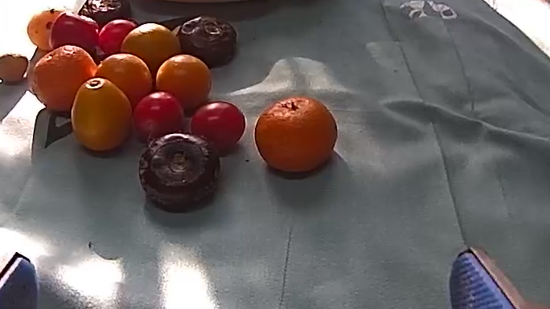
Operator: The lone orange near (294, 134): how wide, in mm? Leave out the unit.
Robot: 46
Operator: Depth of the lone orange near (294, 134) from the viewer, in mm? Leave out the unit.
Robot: 259
